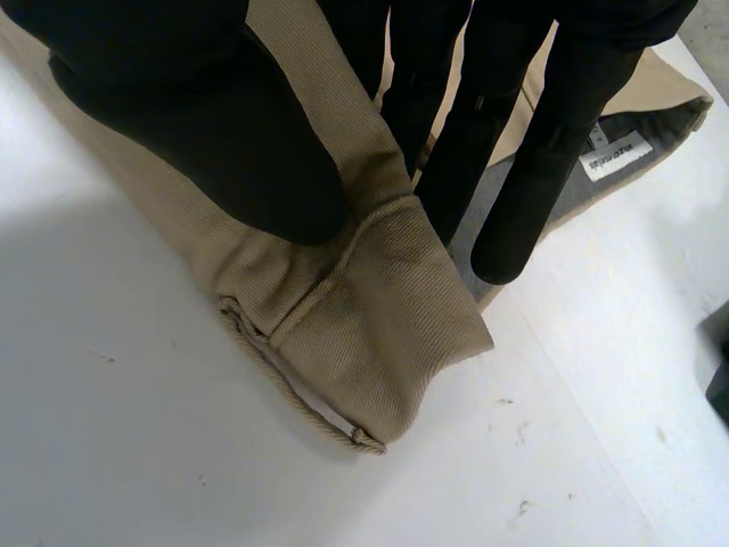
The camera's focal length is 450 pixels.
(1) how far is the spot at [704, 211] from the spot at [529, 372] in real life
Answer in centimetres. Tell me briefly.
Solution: roughly 26.3 centimetres
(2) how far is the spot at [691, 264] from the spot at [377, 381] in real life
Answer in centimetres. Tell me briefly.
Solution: roughly 26.7 centimetres
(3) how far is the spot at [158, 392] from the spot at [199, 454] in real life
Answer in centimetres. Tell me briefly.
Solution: roughly 1.8 centimetres
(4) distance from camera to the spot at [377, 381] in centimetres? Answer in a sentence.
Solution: Its depth is about 12.1 centimetres.
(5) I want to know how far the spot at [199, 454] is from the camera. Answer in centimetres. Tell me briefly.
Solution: Around 11.1 centimetres.
